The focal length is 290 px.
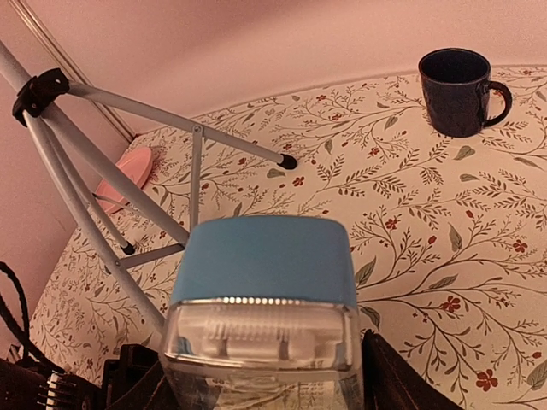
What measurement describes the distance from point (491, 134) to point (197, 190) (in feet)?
1.205

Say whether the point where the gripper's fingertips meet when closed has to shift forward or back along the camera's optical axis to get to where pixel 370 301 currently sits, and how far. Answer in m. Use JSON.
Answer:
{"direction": "forward", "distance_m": 0.156}

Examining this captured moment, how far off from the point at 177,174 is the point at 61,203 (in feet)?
1.418

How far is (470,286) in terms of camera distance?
212 mm

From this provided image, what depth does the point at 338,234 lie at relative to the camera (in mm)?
74

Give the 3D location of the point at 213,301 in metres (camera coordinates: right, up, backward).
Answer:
(-0.013, -0.021, -0.060)

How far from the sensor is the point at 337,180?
0.357 meters

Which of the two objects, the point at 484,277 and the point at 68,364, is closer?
the point at 484,277

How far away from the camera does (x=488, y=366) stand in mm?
164

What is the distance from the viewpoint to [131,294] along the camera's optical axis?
22.0 cm

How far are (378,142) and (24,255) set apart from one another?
851mm

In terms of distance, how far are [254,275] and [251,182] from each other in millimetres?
371

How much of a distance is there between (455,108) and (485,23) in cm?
23.5

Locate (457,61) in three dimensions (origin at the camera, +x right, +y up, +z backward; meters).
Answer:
(0.231, 0.180, -0.288)

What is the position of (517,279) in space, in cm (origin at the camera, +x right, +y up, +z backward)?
(21.6, -6.8, -19.1)

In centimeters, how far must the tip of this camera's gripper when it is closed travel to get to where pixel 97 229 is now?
18.9

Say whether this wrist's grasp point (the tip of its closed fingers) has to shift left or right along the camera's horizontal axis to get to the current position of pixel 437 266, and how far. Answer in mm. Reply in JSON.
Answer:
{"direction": "right", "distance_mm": 150}

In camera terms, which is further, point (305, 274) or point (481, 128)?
point (481, 128)

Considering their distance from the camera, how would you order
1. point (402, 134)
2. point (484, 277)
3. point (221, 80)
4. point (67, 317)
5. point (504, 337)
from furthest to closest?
point (221, 80), point (67, 317), point (402, 134), point (484, 277), point (504, 337)

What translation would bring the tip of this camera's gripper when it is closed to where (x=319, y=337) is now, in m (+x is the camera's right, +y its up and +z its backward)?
(0.008, 0.024, 0.037)

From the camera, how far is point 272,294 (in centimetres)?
6.0

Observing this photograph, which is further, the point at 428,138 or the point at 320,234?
the point at 428,138

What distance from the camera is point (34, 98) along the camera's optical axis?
0.173m

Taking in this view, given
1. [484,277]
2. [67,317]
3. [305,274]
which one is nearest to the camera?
[305,274]

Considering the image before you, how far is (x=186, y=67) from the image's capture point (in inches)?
23.11

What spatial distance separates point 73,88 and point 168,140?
1.565 ft

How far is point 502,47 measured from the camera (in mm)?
340
